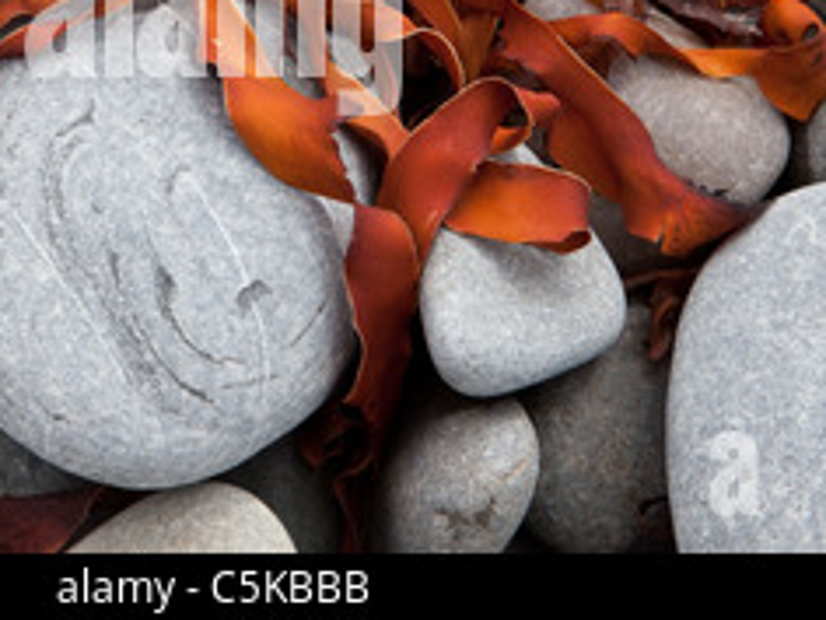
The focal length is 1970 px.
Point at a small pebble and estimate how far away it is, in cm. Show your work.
Location: (456, 478)
Endpoints: (386, 551), (523, 408)
Size in the image = sqrt((523 - 386)^2 + (551 - 408)^2) = 198 px
True size: about 6.9 cm
Depth = focal length * true size / size in the image = 1970 * 6.9 / 198 = 68.7 cm
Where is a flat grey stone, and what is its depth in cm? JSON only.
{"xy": [120, 264], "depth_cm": 67.6}
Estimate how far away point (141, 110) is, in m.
0.699
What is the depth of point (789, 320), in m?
0.702
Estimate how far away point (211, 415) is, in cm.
66.8
